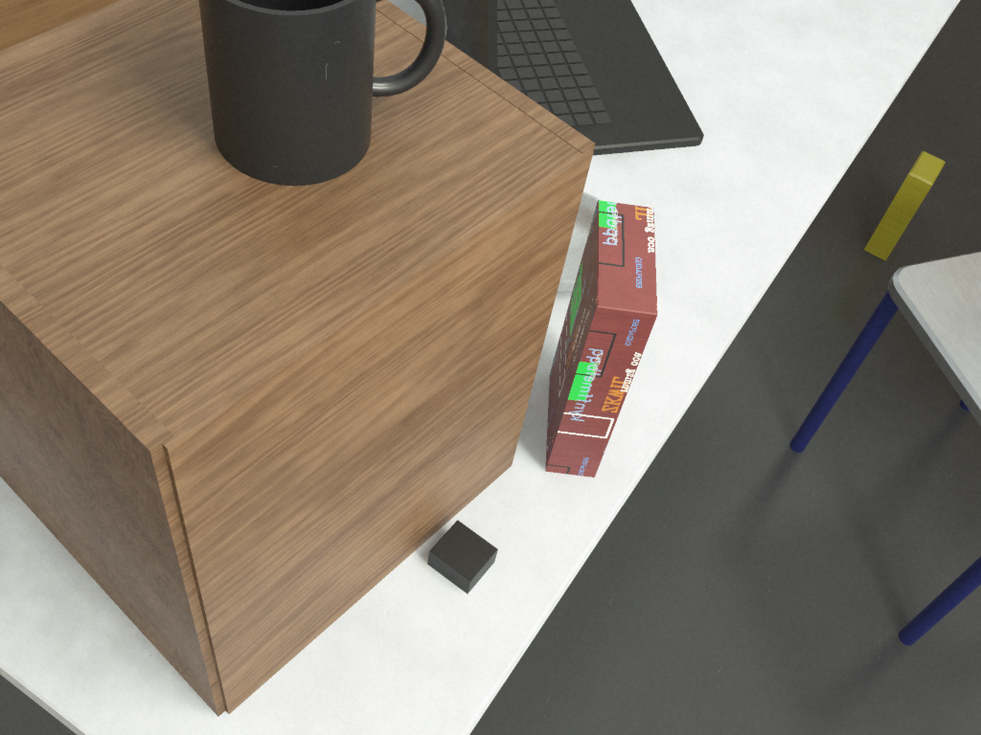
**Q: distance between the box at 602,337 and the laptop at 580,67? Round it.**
51 centimetres.

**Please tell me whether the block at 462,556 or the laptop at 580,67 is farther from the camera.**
The laptop.

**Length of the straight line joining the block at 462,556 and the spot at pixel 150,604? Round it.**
21 centimetres.

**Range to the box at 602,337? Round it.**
67 centimetres.

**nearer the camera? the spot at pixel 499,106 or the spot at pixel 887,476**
The spot at pixel 499,106.

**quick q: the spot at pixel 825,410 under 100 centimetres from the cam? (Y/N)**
N.

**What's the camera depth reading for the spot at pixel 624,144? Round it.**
103 centimetres.

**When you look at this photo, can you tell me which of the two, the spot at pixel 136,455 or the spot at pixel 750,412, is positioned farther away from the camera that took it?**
The spot at pixel 750,412.

